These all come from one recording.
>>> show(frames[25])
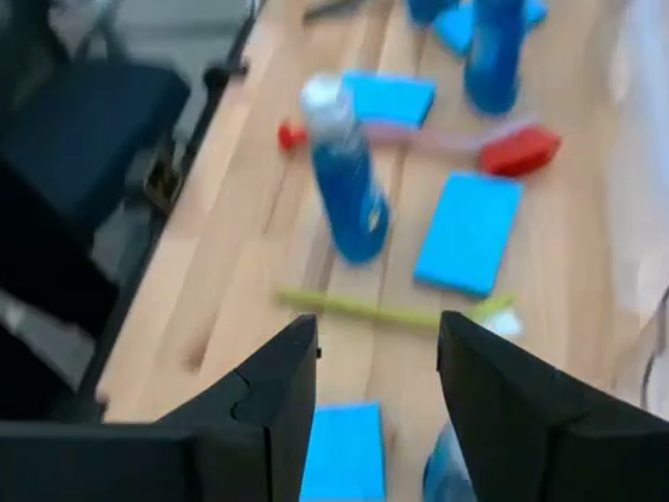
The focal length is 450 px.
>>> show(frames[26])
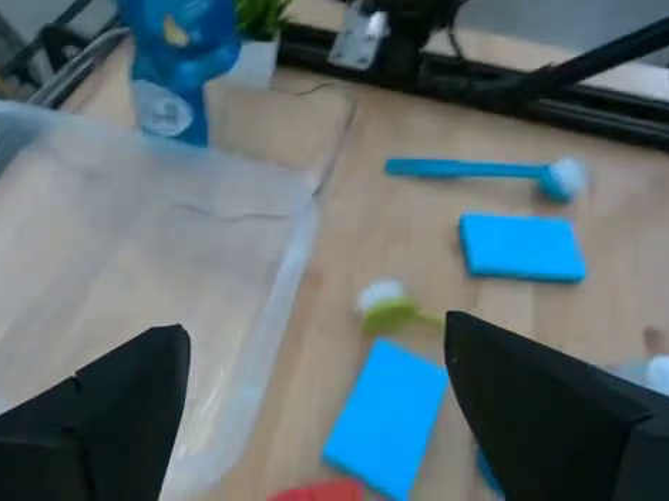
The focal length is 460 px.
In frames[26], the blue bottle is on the left.
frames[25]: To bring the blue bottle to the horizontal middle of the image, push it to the left.
